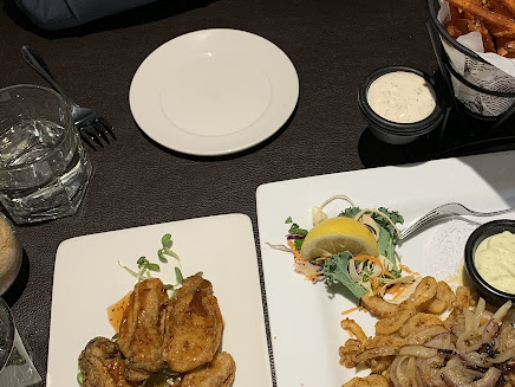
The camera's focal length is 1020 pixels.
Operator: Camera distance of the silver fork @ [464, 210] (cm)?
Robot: 83.0
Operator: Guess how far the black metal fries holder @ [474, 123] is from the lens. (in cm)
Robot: 89.5
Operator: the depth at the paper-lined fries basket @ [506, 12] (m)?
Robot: 0.809
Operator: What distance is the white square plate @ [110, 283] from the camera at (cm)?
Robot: 78.5
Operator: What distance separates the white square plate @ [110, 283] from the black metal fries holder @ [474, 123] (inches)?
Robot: 13.3
